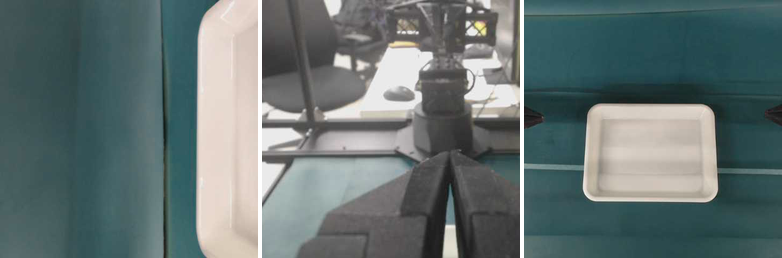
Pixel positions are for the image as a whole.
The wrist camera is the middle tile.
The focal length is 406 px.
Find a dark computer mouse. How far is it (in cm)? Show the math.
Pixel: (398, 94)
Edges: (383, 93), (414, 93)
Apparent size = 414 - 383 = 31 px
Real size ~ 10.4 cm
Distance from the camera = focal length * real size / apparent size = 406 * 10.4 / 31 = 136.2 cm
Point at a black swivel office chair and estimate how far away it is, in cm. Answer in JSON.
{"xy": [328, 86], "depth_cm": 214.9}
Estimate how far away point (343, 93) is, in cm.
206.0
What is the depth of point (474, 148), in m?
0.819
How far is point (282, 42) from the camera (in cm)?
223.9
